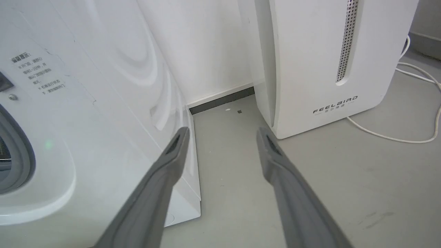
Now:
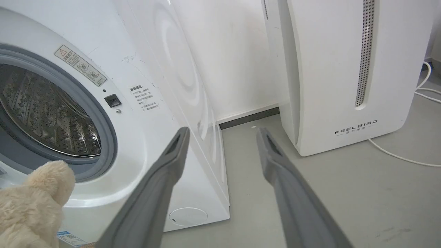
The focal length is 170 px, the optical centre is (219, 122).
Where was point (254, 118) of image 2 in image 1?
[228, 99]
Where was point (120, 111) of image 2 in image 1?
[15, 97]
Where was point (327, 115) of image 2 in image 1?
[306, 93]
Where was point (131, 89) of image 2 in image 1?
[13, 61]
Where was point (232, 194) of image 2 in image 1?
[204, 186]
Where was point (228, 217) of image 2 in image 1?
[198, 215]
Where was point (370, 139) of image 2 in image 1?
[349, 117]
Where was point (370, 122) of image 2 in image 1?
[350, 98]
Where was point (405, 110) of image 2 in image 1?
[386, 85]
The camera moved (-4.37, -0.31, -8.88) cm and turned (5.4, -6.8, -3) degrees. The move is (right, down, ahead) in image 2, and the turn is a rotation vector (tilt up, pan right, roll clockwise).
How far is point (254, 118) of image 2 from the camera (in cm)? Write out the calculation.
In image 1: (228, 99)
Lens distortion: small
With the camera's turn undone = (228, 99) rotated by (-5.4, 6.8, 3) degrees = (249, 116)
Parallax in x = 249 − 254 = -5 px, too small to triangulate
Depth ≈ 94.6 cm
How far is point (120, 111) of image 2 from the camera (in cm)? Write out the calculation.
In image 1: (15, 97)
Lens distortion: too large to triangulate
Depth ≈ 32.7 cm
